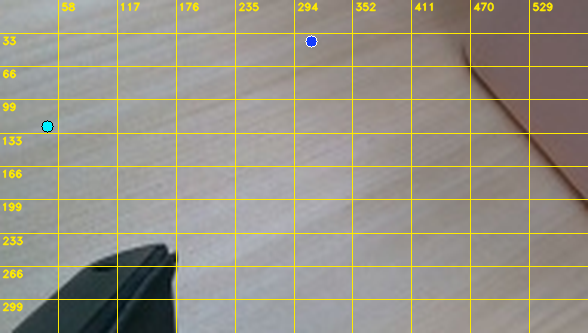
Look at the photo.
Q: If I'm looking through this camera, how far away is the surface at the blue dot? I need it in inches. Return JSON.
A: {"result_in": 8.2}
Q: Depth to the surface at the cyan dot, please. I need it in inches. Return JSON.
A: {"result_in": 6.6}
